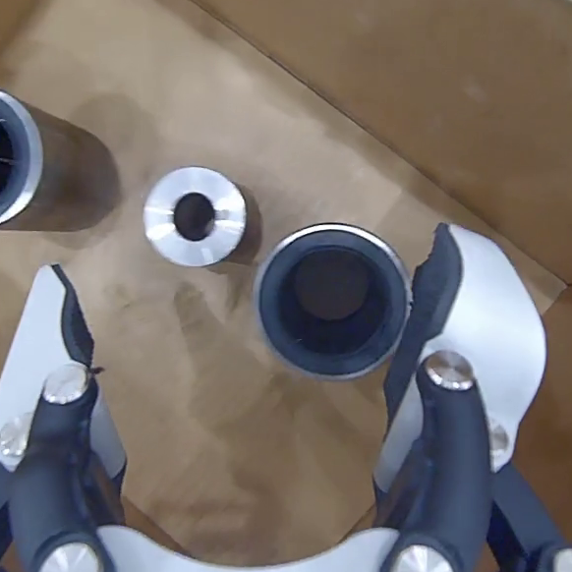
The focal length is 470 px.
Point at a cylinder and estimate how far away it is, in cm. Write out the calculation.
Position in the image: (351, 331)
Edges: (332, 224), (332, 378)
Apparent size = 378 - 224 = 154 px
Real size ≈ 4.9 cm
Depth = focal length * real size / apparent size = 470 * 4.9 / 154 = 15.0 cm
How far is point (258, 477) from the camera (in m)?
0.226
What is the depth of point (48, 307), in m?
0.102
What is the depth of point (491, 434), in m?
0.079
